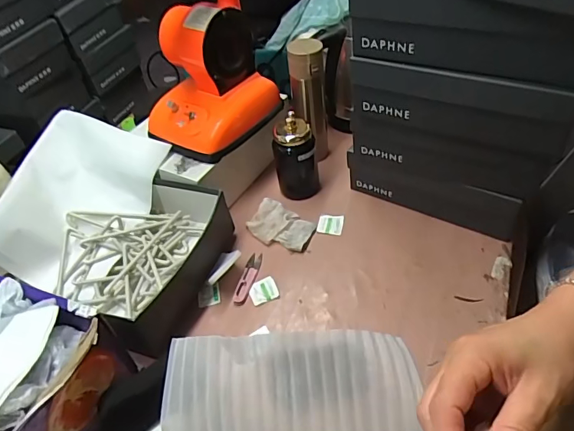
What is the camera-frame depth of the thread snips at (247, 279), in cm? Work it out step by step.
Edge pixels: (260, 253), (237, 305)
Real size across the line of sight ≈ 9.4 cm
Apparent size = √((260 - 237)² + (305 - 253)²) = 57 px
Focal length ≈ 450 px
Depth = focal length · real size / apparent size = 450 · 9.4 / 57 = 74.2 cm
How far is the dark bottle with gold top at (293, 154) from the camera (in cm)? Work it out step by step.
Edge pixels: (290, 109), (300, 200)
Real size across the line of sight ≈ 17.0 cm
Apparent size = √((300 - 290)² + (200 - 109)²) = 92 px
Depth = focal length · real size / apparent size = 450 · 17.0 / 92 = 83.2 cm
